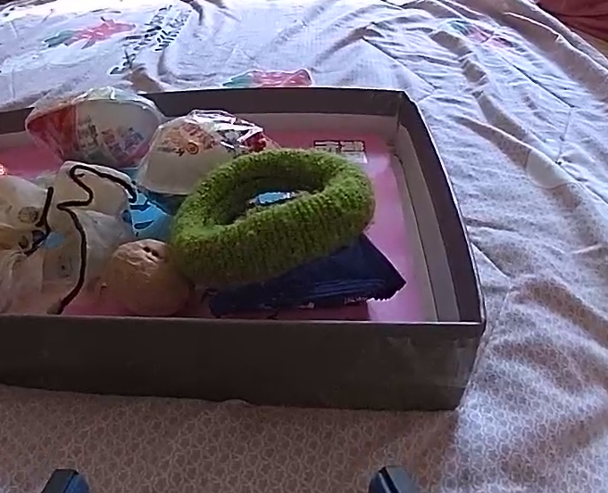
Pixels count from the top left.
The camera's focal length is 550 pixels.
Prompt: Check whether the camera can see a walnut.
Response: yes

Prompt: camera to the point at <231, 124> distance pls
Response: approx. 9.9 inches

Prompt: Tell me the depth offset from the point at <66, 462> to the point at <473, 50>.
Response: approx. 14.1 inches

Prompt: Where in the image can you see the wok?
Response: not in view

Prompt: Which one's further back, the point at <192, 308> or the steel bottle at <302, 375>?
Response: no steel bottle in this image

Prompt: Check whether the camera can see a shallow dark box.
Response: yes

